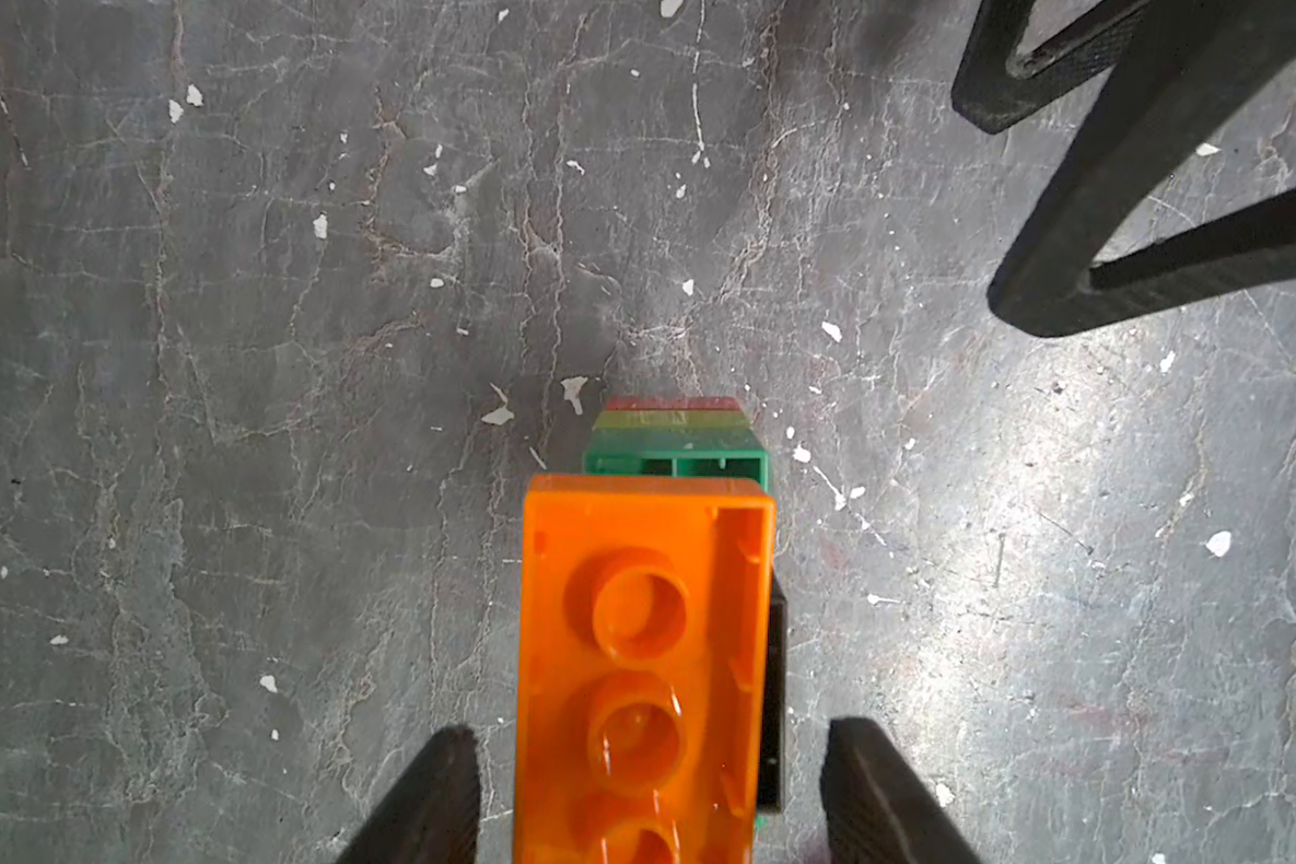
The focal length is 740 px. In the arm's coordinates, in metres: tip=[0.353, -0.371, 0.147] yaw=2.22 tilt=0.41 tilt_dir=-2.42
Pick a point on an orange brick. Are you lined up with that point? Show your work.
Orange brick: pixel (633, 733)
Going straight down, the gripper lands at: (653, 775)
Offset right in the image ≈ -0.003 m
Offset up in the image ≈ 0.008 m
Image right, in the arm's axes = (cos(yaw), sin(yaw)) = (cos(2.22), sin(2.22)) = (-0.605, 0.797)
Image up, in the arm's axes = (-sin(yaw), cos(yaw)) = (-0.797, -0.605)
Move = offset right × image right + offset up × image up = -0.003 × (-0.605, 0.797) + 0.008 × (-0.797, -0.605) = (-0.005, -0.007) m
Target = tip + move = (0.353, -0.371) + (-0.005, -0.007) = (0.348, -0.378) m
Distance to move = √((-0.005)² + (-0.007)²) = 0.009 m
Lined up (within 0.02 m)? 0.009 < 0.02, so yes
